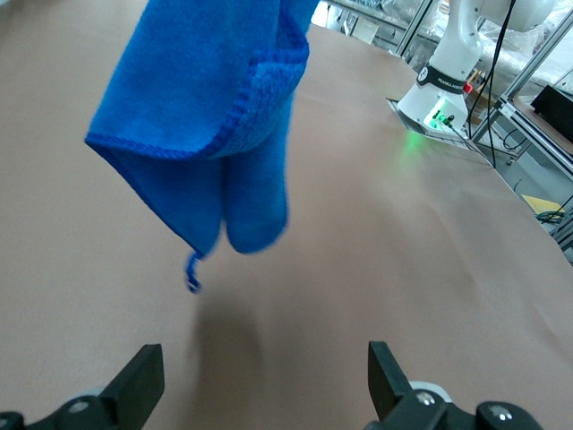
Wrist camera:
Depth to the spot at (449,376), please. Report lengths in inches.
16.4 in
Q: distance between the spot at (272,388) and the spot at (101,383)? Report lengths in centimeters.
15.2 cm
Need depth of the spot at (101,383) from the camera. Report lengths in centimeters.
29.2 cm
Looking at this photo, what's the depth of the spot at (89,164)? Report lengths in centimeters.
46.7 cm
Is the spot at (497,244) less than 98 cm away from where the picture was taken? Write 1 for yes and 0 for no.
1
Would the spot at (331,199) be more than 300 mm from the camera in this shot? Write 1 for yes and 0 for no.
1
